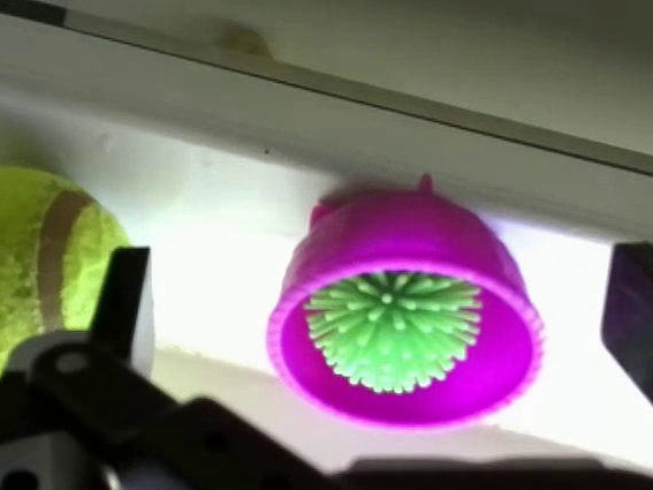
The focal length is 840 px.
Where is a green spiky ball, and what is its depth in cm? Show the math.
Location: (390, 318)
Opposite edges: (310, 332), (478, 332)
Apparent size = 478 - 310 = 168 px
True size ≈ 3.8 cm
Depth = focal length × true size / apparent size = 840 × 3.8 / 168 = 19.0 cm
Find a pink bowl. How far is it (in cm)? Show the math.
Location: (396, 228)
Opposite edges: (269, 348), (521, 280)
Apparent size = √((521 - 269)² + (348 - 280)²) = 261 px
True size ≈ 5.6 cm
Depth = focal length × true size / apparent size = 840 × 5.6 / 261 = 18.0 cm
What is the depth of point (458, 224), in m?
0.189
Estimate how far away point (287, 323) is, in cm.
19.0
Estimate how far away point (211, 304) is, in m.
0.234
